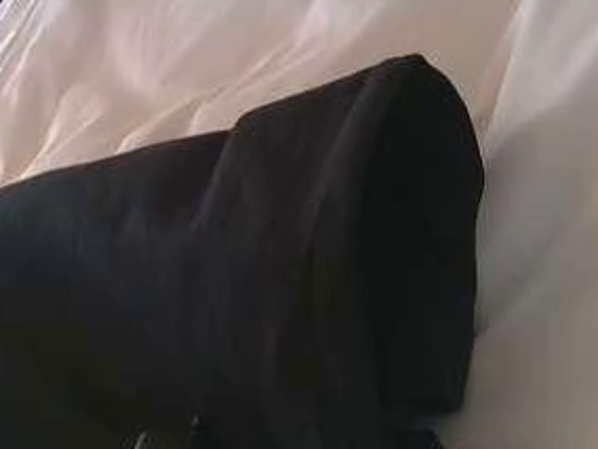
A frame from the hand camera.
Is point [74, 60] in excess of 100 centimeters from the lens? No.
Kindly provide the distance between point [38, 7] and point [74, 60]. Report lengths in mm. 124
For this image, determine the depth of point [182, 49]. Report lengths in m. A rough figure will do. 0.40
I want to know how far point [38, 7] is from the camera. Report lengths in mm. 588
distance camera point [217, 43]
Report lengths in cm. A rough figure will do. 38
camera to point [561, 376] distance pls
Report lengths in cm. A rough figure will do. 17
